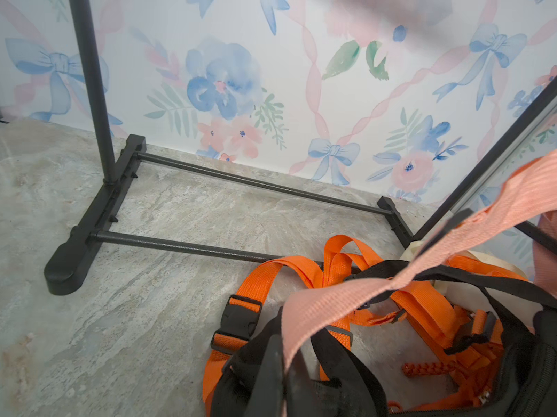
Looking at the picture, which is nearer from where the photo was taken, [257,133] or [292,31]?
[292,31]

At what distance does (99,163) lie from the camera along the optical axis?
0.407 m

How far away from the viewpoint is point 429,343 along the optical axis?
0.329 meters

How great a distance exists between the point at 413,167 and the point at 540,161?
61.0 cm

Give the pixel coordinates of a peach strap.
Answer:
(461, 230)

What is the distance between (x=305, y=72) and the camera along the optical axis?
490 millimetres

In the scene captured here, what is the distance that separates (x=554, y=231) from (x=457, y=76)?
493 mm

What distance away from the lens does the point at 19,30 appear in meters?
0.384

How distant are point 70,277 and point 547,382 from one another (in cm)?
42.8

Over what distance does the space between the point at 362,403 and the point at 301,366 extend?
0.064ft

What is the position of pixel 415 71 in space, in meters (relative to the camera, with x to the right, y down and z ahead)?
(0.309, -0.290, 0.522)

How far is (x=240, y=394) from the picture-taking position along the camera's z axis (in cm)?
11.2

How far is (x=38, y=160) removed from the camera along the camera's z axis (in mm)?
370

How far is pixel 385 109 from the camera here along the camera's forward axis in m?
0.564

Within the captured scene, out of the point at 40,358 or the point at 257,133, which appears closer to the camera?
the point at 40,358

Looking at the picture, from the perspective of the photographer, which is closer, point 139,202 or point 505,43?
point 139,202

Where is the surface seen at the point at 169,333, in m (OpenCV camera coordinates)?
(-0.116, 0.126, 0.250)

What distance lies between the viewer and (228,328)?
0.253 meters
